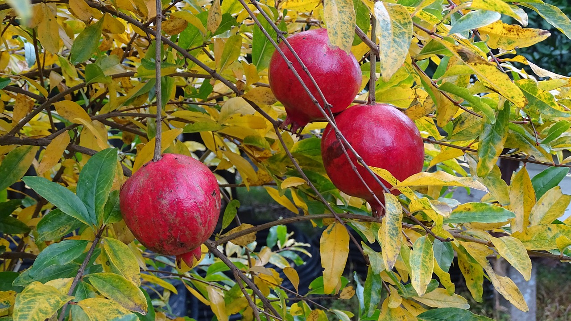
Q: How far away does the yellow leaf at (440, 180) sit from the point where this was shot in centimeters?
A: It's about 51.3 centimeters away.
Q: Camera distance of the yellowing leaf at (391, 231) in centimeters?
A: Its depth is about 50.2 centimeters.
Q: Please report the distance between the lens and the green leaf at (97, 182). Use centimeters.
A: The depth is 57.4 centimeters.
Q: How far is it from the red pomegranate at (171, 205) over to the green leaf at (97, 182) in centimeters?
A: About 9.0 centimeters apart.
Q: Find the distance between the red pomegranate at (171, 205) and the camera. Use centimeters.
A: That's 52.6 centimeters.
